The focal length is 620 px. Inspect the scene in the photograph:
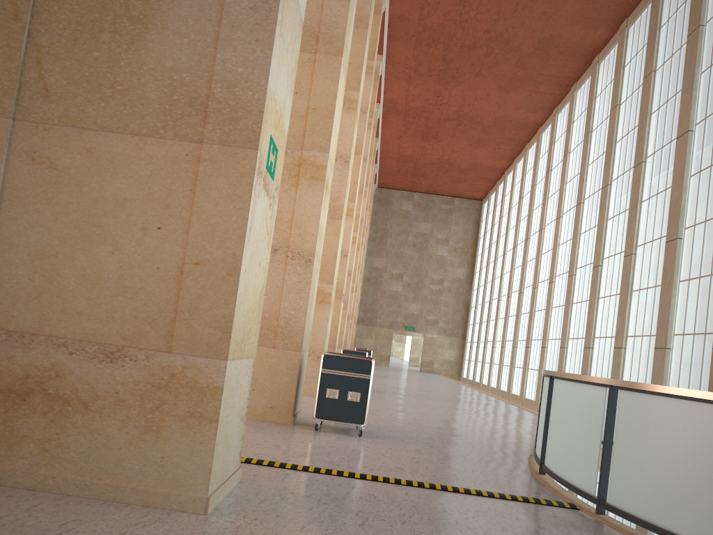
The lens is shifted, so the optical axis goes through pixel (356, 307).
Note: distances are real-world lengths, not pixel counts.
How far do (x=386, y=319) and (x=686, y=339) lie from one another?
138ft

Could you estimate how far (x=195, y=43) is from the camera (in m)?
6.12

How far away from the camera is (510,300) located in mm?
42498

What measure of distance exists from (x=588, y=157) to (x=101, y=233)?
28087 millimetres

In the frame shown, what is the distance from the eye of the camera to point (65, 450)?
5.86m

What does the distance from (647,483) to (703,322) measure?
40.9 ft

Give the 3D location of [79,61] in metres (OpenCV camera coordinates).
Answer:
(-2.76, -2.45, 6.13)

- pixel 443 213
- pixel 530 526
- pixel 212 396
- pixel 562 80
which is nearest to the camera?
pixel 212 396

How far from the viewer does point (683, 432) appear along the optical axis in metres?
6.73

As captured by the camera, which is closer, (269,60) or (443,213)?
(269,60)

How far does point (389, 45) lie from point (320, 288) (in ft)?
60.5

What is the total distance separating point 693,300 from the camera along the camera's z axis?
1828 cm

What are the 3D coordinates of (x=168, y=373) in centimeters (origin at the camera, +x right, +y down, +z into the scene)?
(-179, 63, 589)

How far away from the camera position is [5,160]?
608 cm

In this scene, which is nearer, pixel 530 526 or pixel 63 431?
pixel 63 431

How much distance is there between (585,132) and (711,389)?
1778 centimetres

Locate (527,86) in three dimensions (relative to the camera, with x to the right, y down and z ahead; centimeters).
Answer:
(958, -1239, 3452)

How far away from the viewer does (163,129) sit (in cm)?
607

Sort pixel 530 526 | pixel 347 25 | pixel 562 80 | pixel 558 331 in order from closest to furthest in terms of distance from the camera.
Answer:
pixel 530 526 < pixel 347 25 < pixel 558 331 < pixel 562 80

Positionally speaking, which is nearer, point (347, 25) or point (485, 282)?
point (347, 25)

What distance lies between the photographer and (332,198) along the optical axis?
19.3 m

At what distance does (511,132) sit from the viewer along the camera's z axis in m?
41.5

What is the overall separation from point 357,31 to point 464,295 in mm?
42210
